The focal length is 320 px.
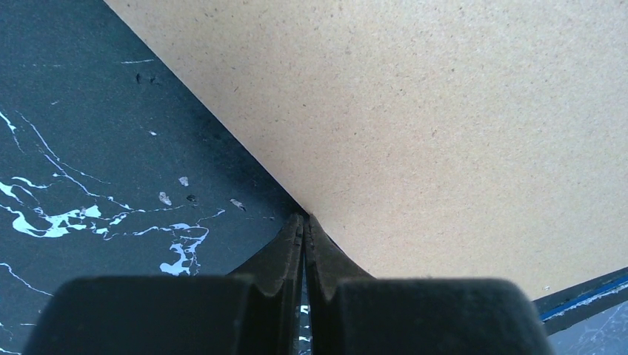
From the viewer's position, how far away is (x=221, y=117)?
0.361ft

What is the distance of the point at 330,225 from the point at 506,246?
0.112 m

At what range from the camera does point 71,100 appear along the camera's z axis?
97mm

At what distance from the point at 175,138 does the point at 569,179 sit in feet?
0.601

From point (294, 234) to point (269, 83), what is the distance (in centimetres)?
5.2

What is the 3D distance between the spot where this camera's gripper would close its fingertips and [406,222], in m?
0.051

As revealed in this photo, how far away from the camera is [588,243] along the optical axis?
20.0cm

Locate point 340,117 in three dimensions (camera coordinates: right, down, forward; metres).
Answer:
(0.012, -0.023, 0.117)

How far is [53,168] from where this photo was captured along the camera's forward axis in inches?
4.27

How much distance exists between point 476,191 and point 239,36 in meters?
0.126

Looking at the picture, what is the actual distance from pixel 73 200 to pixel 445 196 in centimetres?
15.6

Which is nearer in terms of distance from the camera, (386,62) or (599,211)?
(386,62)

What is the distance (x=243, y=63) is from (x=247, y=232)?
0.253 feet

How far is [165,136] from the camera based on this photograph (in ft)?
0.361

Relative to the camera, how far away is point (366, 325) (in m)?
0.030

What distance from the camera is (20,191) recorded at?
0.365 ft

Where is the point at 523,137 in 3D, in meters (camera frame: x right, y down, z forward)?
(0.092, -0.019, 0.136)

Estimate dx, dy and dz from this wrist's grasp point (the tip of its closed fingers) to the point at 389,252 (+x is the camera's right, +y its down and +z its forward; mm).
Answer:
(46, 21, 21)

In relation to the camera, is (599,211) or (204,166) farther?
(599,211)

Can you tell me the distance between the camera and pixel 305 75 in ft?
0.344

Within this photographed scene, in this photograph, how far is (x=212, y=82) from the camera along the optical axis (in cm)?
10.2

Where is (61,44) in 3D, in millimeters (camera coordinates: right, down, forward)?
(-68, -38, 87)

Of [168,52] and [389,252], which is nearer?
[168,52]

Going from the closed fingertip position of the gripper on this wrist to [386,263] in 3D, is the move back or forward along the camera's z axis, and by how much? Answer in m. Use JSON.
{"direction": "forward", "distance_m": 0.027}

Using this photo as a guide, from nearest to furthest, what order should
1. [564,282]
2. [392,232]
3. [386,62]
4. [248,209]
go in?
[386,62] < [248,209] < [392,232] < [564,282]

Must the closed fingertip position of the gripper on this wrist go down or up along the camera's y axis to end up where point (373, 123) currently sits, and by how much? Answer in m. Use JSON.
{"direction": "up", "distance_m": 0.039}

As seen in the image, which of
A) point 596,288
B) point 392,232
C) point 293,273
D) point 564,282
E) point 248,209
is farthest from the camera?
point 596,288
